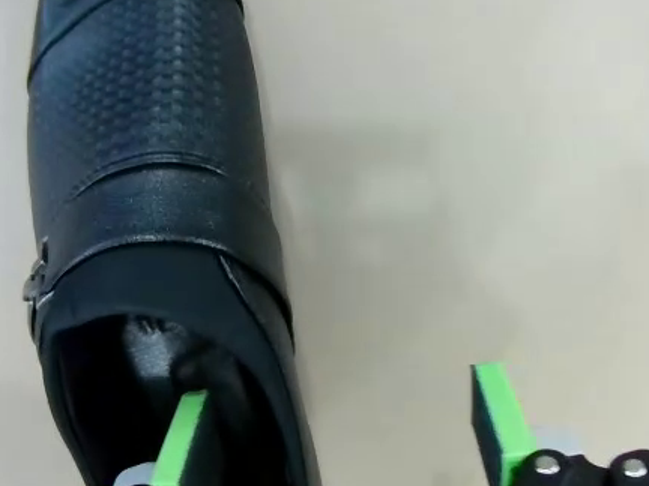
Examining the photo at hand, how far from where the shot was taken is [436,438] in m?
0.230

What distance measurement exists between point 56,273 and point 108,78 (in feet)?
0.206

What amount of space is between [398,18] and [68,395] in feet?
0.596

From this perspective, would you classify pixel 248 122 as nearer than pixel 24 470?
Yes

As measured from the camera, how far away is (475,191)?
0.719 ft

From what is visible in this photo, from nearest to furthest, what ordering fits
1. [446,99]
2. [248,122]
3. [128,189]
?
[128,189]
[248,122]
[446,99]

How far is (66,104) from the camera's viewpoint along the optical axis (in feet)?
0.516

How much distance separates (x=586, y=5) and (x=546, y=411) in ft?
0.620

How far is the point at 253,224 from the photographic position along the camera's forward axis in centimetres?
14.6

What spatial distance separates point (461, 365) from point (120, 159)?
16.2 cm

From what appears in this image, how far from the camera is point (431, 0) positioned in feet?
0.684

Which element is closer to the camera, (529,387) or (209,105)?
(209,105)

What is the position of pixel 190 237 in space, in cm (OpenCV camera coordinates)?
(-3.2, -0.1, 12.9)

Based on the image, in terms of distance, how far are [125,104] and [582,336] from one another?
21.1 cm

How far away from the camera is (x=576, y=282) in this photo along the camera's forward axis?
0.227m

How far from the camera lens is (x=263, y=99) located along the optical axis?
0.686 feet

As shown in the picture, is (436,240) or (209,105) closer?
(209,105)

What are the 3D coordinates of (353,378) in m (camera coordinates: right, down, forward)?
(0.012, 0.057, 0.224)

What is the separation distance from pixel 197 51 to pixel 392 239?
10.7 cm

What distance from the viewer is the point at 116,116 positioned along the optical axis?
0.148 meters

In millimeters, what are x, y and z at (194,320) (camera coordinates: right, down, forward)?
(-29, 17, 119)

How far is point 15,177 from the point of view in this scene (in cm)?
20.5

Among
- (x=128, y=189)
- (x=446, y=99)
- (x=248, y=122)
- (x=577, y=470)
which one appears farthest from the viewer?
(x=446, y=99)
